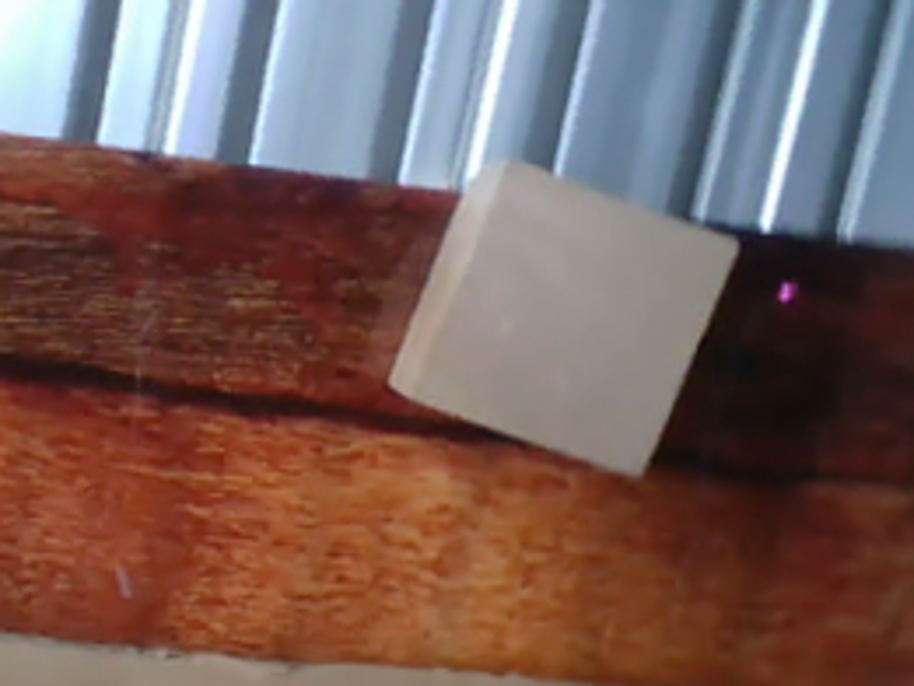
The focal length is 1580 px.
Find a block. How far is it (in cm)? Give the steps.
Pixel: (572, 288)
Endpoints: (516, 436), (608, 197)
Size in pixels = √((608 - 516)² + (436 - 197)²) = 256 px
True size ≈ 5.8 cm
Depth = focal length · true size / size in pixels = 1580 · 5.8 / 256 = 35.8 cm
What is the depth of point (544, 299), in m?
0.361
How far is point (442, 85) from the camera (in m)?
0.415
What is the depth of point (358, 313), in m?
0.420
